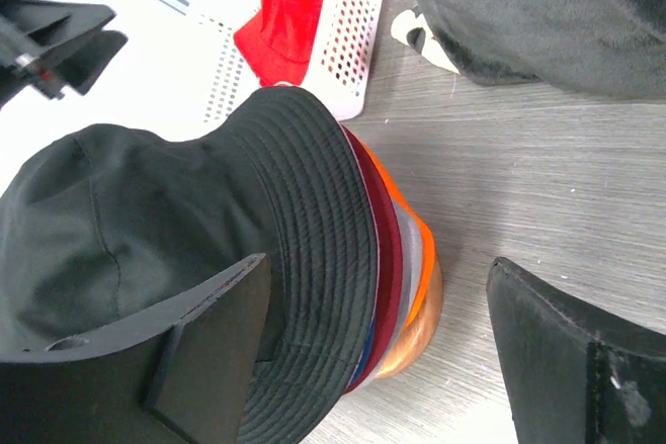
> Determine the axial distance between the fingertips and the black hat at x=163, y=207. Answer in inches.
2.2 in
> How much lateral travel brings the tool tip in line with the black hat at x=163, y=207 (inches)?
left by 4.1 in
